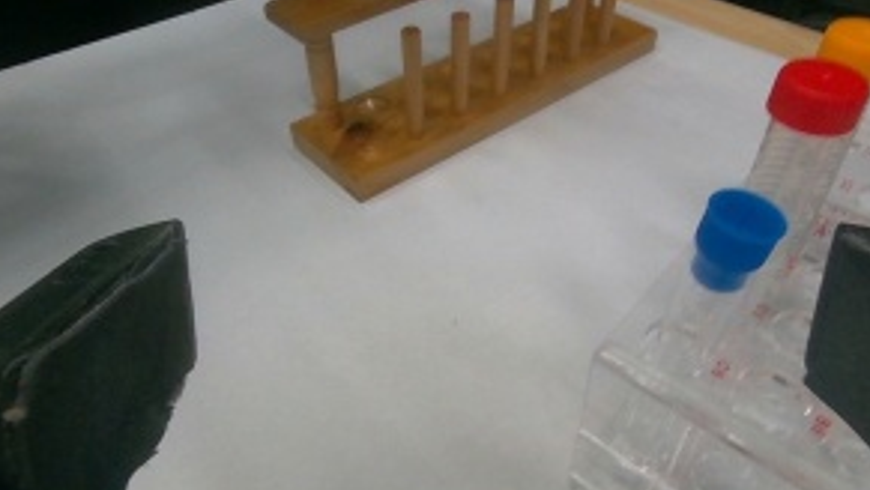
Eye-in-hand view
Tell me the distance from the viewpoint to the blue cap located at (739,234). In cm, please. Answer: 13.4 centimetres
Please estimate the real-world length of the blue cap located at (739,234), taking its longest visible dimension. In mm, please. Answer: 22 millimetres
